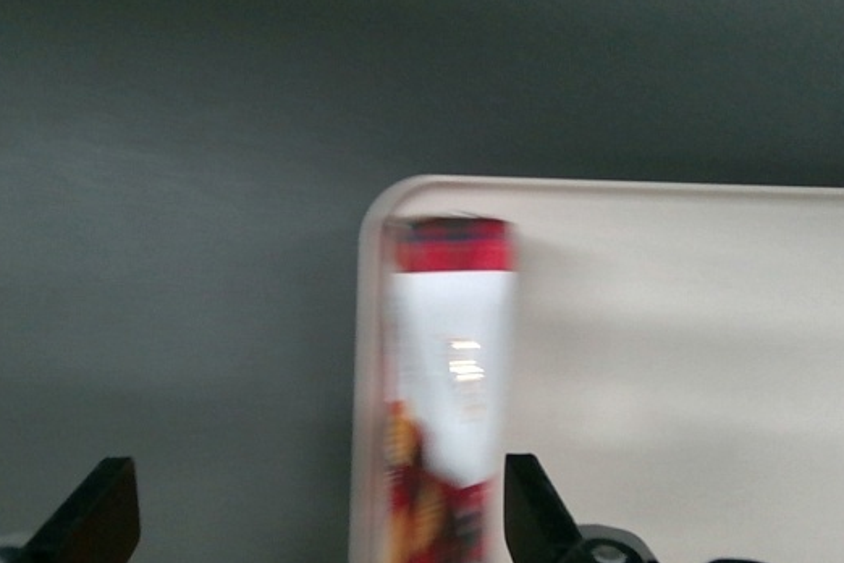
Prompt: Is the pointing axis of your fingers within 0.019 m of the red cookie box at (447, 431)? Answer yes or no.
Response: no

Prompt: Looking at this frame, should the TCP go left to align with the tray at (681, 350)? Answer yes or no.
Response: no

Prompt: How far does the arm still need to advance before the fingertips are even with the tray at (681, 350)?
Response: approximately 0.138 m

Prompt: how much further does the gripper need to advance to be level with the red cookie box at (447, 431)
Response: approximately 0.042 m

